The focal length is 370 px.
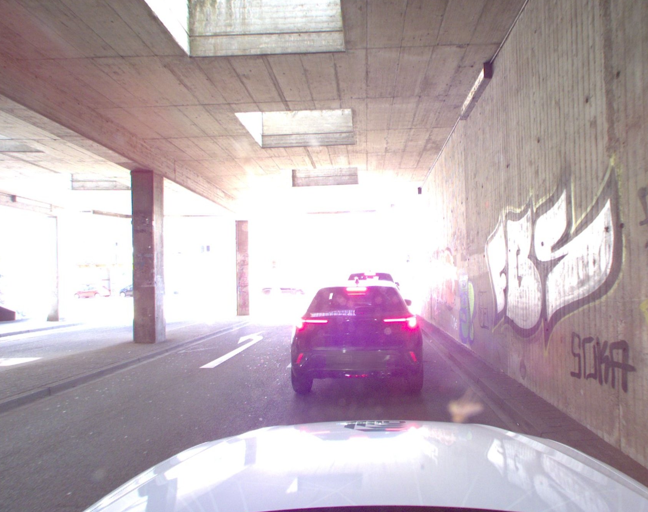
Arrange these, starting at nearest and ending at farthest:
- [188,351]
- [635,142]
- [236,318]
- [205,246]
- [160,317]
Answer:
[635,142]
[188,351]
[160,317]
[236,318]
[205,246]

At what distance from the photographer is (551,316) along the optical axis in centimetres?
388

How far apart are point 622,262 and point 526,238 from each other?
186 centimetres

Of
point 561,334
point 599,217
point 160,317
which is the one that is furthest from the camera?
point 160,317

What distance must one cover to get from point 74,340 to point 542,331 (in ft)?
38.6

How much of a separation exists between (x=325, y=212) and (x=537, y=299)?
572 inches

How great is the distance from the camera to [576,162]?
3406 mm

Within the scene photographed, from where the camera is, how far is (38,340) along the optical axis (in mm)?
11705

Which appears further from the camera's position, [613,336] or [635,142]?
[613,336]

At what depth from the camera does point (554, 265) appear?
3818 millimetres

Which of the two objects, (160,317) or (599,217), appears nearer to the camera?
(599,217)

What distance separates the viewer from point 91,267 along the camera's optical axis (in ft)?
170

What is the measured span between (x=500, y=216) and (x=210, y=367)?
5537 mm

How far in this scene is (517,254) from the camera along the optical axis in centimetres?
485

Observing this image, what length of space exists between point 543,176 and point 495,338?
2.84m

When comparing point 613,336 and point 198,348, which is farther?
point 198,348

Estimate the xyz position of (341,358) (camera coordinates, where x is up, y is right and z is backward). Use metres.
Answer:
(-1.25, 0.24, -4.56)

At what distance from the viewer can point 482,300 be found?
641 cm

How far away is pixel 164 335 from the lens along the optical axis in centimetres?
967

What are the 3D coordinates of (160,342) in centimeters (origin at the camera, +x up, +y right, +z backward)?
(-207, -381, -938)

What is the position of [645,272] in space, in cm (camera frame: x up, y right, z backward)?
(-12, 239, -249)

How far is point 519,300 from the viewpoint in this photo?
4734 mm

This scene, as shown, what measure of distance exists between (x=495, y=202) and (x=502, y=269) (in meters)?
1.11
